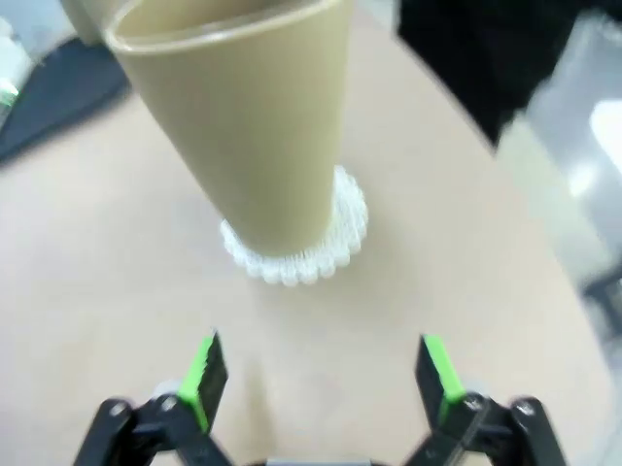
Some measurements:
### Tell me the distance from the camera to the spot at pixel [344, 160]. Use centimetres. Answer in JSON.
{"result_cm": 25.6}

### Verify: the spot at pixel [397, 249] has smaller depth from the camera than the spot at pixel [516, 446]. Answer in JSON.
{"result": false}

### Compared with the spot at pixel [608, 161], is the spot at pixel [169, 259] closer to the camera? Answer in JSON.
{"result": true}

### Report the depth value at the spot at pixel [381, 134]. Use centimetres. Answer in JSON.
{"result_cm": 26.6}

### please estimate depth for the spot at pixel [404, 36]
Use centimetres. Answer in JSON.
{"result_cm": 52.6}

### I need the actual distance from the spot at pixel [344, 160] to the spot at pixel [516, 446], not the on-screen one. Use centimetres. Answer in JSON.
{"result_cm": 21.9}

### How far is the spot at pixel [397, 249] to the spot at pixel [169, 259], in centimetres? Answer in JSON.
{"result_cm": 15.1}

